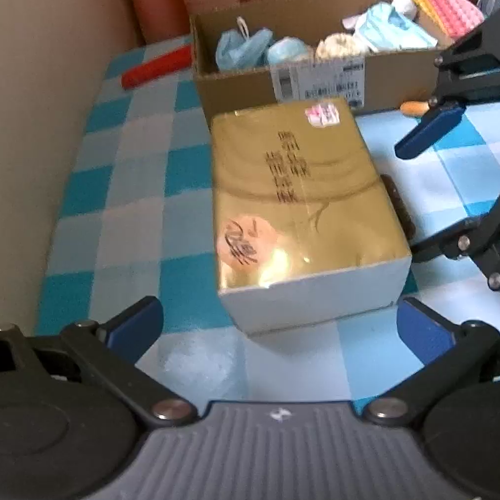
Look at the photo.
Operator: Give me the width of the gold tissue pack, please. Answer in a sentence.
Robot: My estimate is 9.3 cm.
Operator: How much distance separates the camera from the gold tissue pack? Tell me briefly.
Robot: About 18.9 cm from the camera.
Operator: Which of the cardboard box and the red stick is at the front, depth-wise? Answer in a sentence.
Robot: The cardboard box is closer to the camera.
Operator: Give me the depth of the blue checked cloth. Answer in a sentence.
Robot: It's roughly 29.1 cm from the lens.
